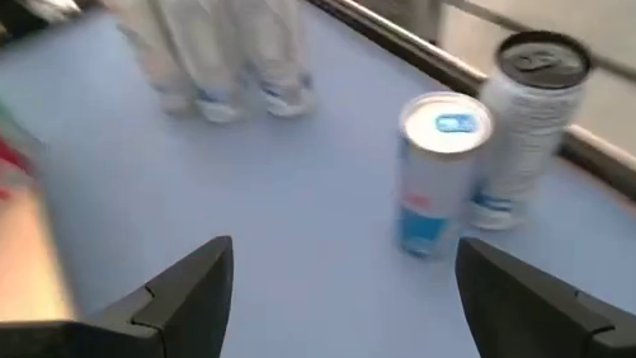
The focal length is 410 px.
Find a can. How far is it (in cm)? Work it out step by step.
Position in the image: (447, 121)
Opposite edges: (400, 174), (477, 176)
Apparent size = sqrt((477 - 400)**2 + (176 - 174)**2) = 77 px
Real size ~ 4.9 cm
Depth = focal length * real size / apparent size = 410 * 4.9 / 77 = 26.1 cm
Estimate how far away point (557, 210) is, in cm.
34.9
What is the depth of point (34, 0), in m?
0.642
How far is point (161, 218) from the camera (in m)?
0.397
